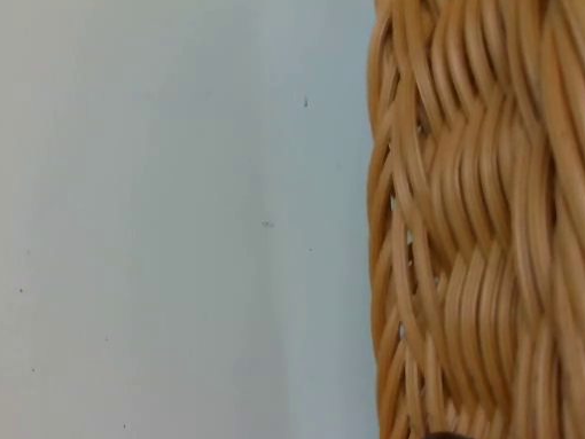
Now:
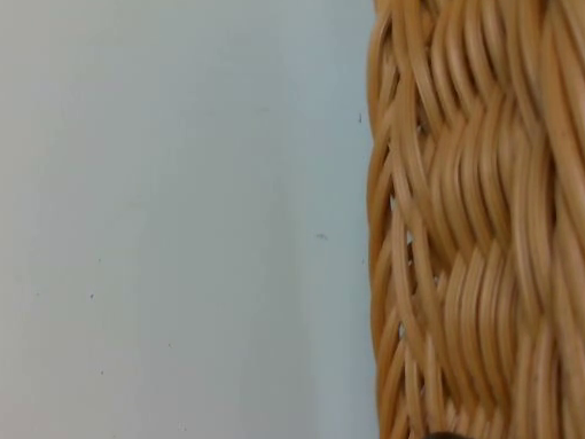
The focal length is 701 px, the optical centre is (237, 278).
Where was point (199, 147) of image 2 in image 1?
[138, 134]
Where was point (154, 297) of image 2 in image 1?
[92, 291]
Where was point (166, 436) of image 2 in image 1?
[107, 435]
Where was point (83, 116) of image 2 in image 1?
[12, 103]
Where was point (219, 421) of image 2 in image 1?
[163, 417]
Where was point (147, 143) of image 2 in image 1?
[83, 131]
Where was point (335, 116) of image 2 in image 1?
[283, 101]
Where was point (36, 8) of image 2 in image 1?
out of view
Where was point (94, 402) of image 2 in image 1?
[29, 403]
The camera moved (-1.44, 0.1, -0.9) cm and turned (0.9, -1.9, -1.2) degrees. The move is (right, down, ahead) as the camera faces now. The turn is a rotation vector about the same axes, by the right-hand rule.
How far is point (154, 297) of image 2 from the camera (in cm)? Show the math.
Same point in image 1: (92, 291)
Lens distortion: small
With the camera's turn undone = (92, 291) rotated by (-0.9, 1.9, 1.2) degrees = (116, 299)
Parallax in x = 116 - 154 = -38 px
Pixels from centre = 116 - 237 = -121 px
Depth = (focal length * move right - pixels from centre * move ahead) / parallax = (701 * (-1.44) - (-121) * (-0.9)) / (-38) = (-1009.44 - 108.9) / (-38) = -1118.34 / (-38) = 29.4 cm
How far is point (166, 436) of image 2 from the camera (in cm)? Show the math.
Same point in image 1: (107, 435)
Lens distortion: small
With the camera's turn undone = (107, 435) rotated by (-0.9, 1.9, 1.2) degrees = (127, 443)
Parallax in x = 127 - 166 = -39 px
Pixels from centre = 127 - 237 = -110 px
Depth = (focal length * move right - pixels from centre * move ahead) / parallax = (701 * (-1.44) - (-110) * (-0.9)) / (-39) = (-1009.44 - 99) / (-39) = -1108.44 / (-39) = 28.4 cm
